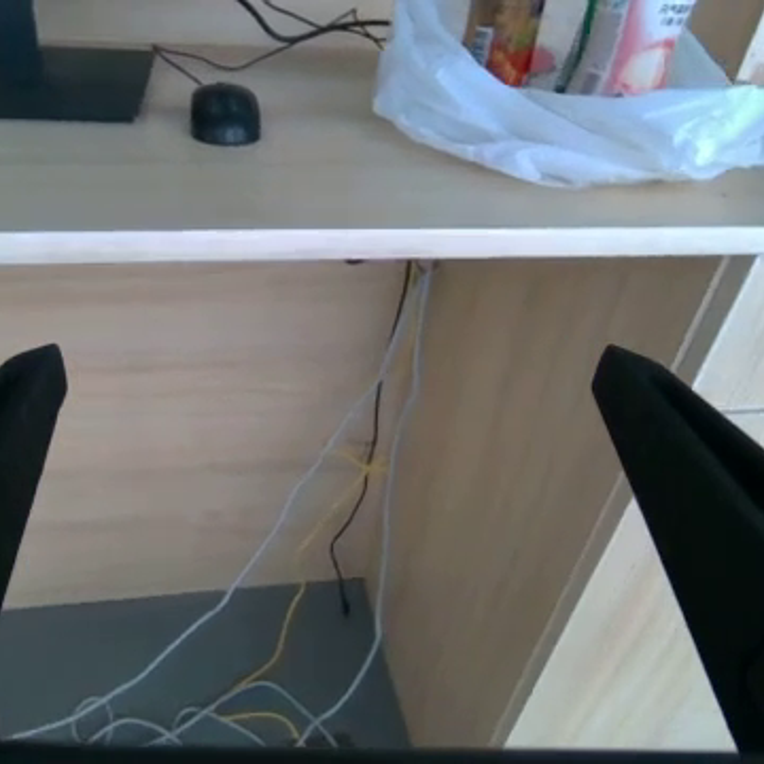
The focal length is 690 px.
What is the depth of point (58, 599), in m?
1.20
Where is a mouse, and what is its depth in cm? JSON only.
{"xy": [226, 107], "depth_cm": 47.0}
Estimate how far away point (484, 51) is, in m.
0.56
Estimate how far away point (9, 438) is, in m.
0.10
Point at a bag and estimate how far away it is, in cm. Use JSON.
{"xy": [701, 128], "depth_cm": 37.4}
